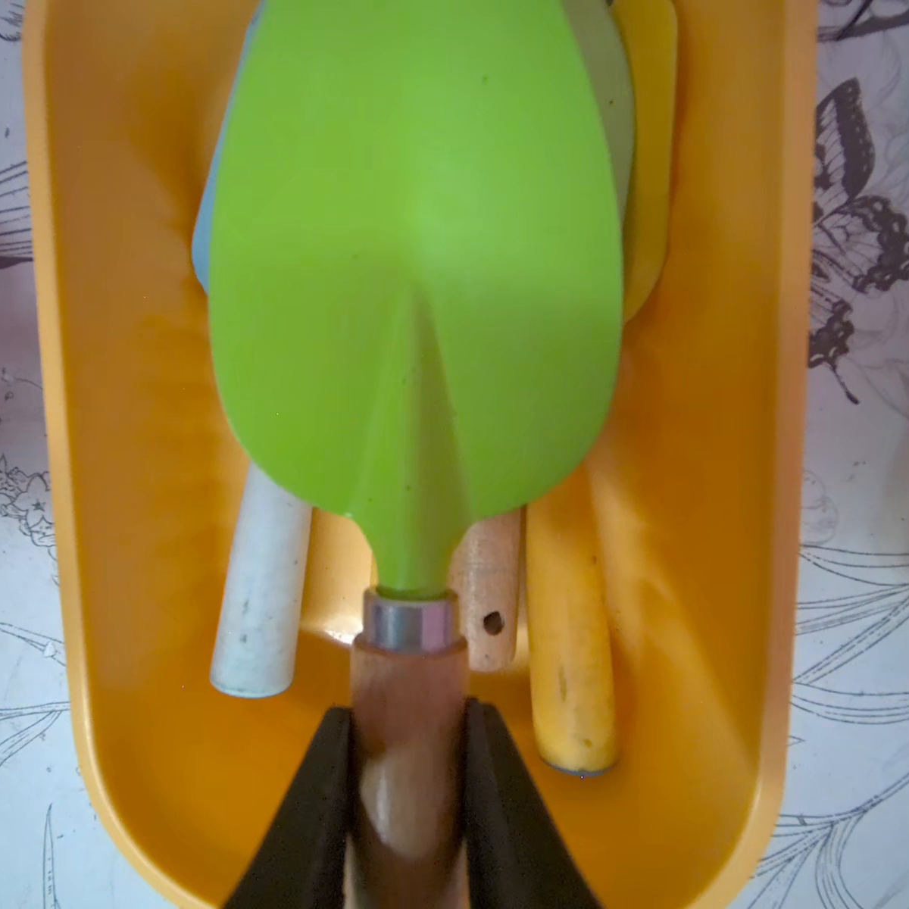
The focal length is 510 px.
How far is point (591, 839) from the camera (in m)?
0.132
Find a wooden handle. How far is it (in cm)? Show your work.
Pixel: (409, 689)
Opposite edges: (353, 773), (459, 773)
Span in pixels = 459 - 353 = 106 px
True span ≈ 1.6 cm
Distance from the camera = focal length * true span / span in pixels = 510 * 1.6 / 106 = 7.7 cm
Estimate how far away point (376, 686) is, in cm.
7.8
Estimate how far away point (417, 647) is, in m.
0.078
